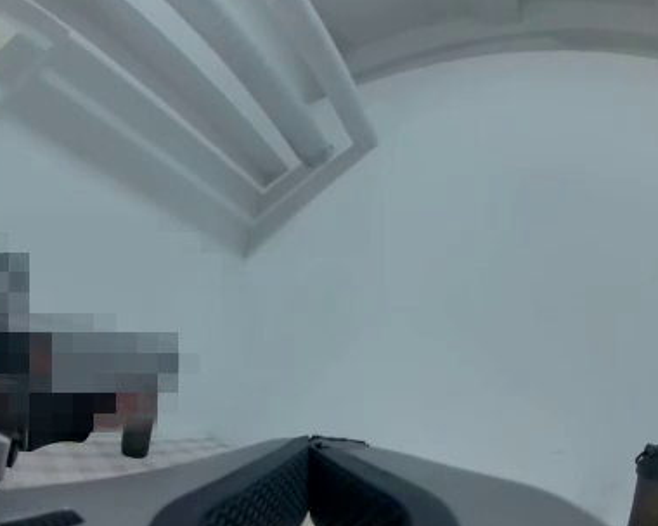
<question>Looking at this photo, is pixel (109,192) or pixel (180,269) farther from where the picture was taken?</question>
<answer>pixel (180,269)</answer>
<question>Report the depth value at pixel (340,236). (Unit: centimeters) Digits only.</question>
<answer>79.1</answer>
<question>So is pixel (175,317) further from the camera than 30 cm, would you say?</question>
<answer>yes</answer>
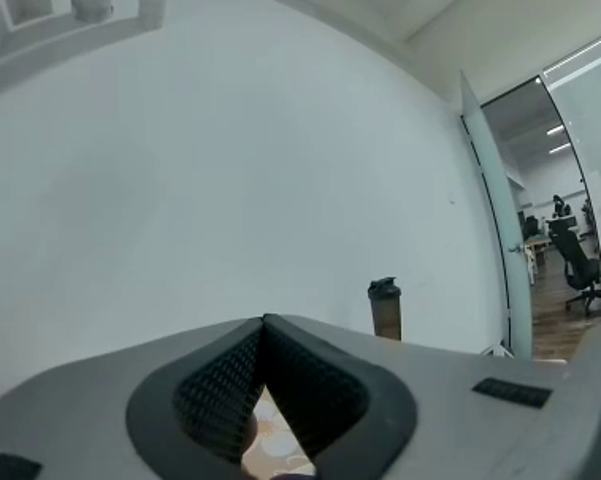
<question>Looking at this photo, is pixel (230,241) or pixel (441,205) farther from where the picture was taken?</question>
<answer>pixel (441,205)</answer>
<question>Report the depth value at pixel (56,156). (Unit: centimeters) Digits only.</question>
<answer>36.0</answer>
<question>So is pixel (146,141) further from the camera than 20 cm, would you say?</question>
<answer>yes</answer>
